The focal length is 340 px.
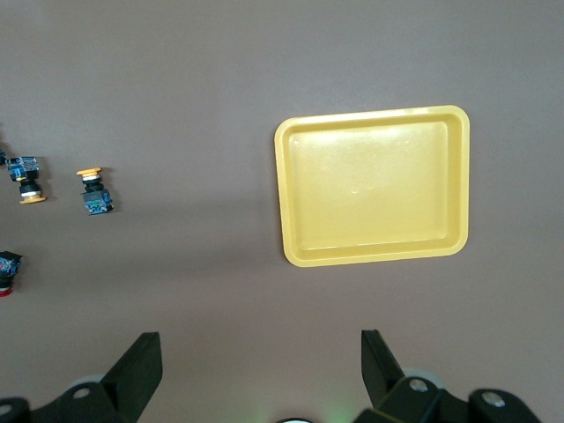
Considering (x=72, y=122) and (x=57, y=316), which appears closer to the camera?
(x=72, y=122)

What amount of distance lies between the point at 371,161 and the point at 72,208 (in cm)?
55.3

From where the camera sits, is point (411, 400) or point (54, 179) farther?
point (54, 179)

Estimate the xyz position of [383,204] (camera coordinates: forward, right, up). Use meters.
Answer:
(0.622, 0.182, 0.015)

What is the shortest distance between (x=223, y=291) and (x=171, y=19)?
0.486 metres

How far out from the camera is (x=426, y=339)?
675 mm

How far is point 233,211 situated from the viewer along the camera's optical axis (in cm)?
62.6

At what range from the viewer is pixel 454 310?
66.3cm

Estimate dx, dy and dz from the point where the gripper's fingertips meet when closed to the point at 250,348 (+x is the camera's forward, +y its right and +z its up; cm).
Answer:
(51.5, -5.6, -21.1)

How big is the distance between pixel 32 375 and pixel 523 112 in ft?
3.506

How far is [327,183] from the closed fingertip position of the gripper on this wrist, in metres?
0.473

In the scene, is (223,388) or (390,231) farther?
(223,388)

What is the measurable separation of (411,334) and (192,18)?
0.703 meters

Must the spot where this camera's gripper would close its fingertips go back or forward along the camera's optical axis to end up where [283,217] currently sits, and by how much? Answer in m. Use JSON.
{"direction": "forward", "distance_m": 0.444}

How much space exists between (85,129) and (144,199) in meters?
0.156

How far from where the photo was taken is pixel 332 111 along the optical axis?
59.1 cm

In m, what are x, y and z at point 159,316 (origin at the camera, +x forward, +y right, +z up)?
(0.666, -0.244, -0.204)

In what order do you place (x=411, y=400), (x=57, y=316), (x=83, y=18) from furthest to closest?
(x=57, y=316) → (x=83, y=18) → (x=411, y=400)

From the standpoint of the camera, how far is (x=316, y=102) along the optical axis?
0.588 metres

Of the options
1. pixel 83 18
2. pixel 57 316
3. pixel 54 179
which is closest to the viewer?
pixel 83 18

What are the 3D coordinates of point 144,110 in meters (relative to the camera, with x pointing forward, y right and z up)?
(0.591, -0.244, 0.178)

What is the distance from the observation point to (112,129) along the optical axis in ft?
1.959

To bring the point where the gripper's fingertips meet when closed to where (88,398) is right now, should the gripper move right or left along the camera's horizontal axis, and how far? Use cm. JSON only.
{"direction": "left", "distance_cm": 4.8}

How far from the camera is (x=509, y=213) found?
625 mm

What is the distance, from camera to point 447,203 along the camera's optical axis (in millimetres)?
620

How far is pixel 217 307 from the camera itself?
663mm

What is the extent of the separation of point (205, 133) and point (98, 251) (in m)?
0.305
